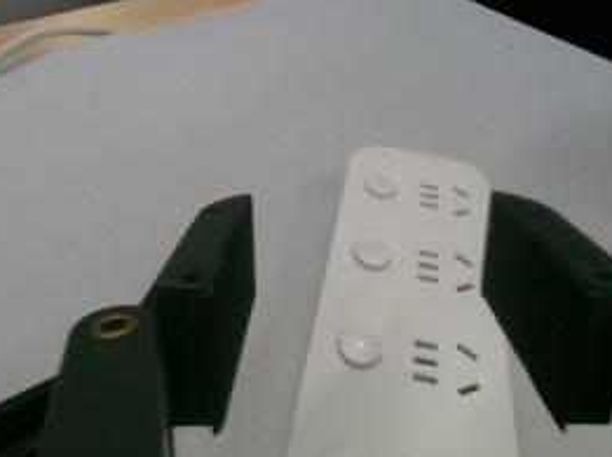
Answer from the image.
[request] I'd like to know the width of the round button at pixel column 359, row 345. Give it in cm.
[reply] 1.4 cm
